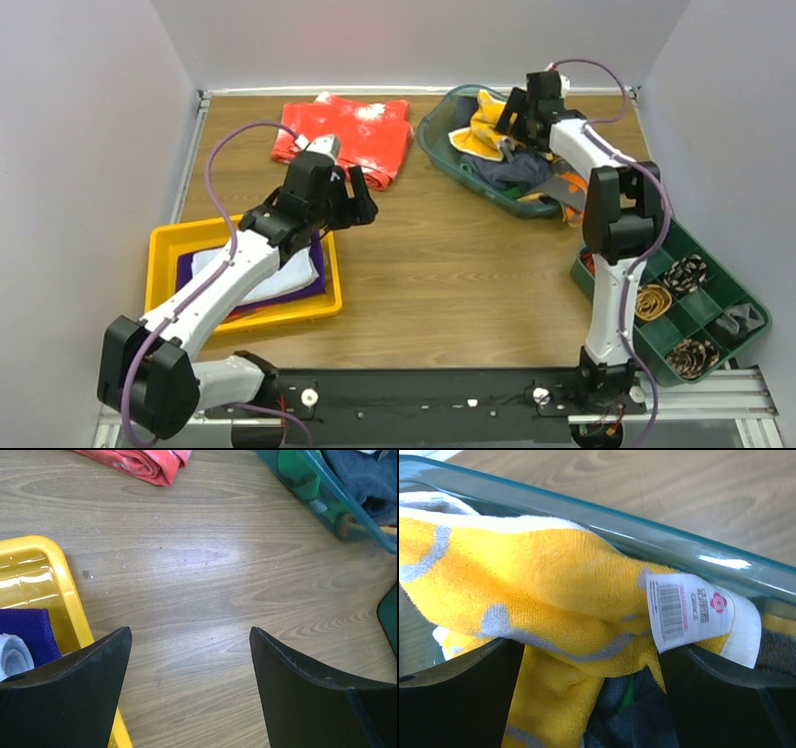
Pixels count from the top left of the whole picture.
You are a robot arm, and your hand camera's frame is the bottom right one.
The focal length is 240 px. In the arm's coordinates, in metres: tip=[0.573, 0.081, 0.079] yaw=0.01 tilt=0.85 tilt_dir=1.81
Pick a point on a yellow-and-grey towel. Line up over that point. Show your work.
Yellow-and-grey towel: pixel (555, 587)
Where the gripper would land: (589, 632)
Offset right in the image: about -0.002 m
Offset up in the image: about 0.028 m
Image right, in the arm's axes = (cos(yaw), sin(yaw)) = (cos(0.01), sin(0.01)) = (1.000, 0.010)
Image up, in the arm's axes = (-sin(yaw), cos(yaw)) = (-0.010, 1.000)
Move = offset right * image right + offset up * image up = -0.002 * (1.000, 0.010) + 0.028 * (-0.010, 1.000) = (-0.002, 0.028) m
New position = tip + move = (0.573, 0.081) + (-0.002, 0.028) = (0.571, 0.109) m
Distance to move = sqrt((-0.002)^2 + 0.028^2) = 0.028 m
Lined up before moving (within 0.02 m)? 0.028 >= 0.02, so no
